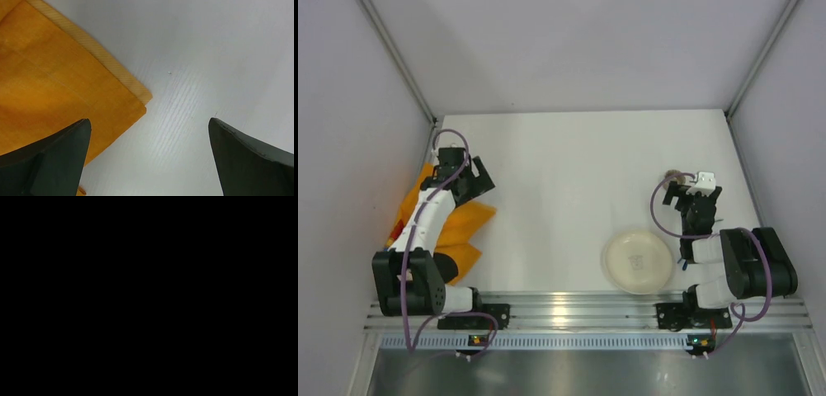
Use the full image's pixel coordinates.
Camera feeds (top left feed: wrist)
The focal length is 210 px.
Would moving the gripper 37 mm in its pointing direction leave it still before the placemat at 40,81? yes
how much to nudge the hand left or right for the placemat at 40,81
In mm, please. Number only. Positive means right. -112
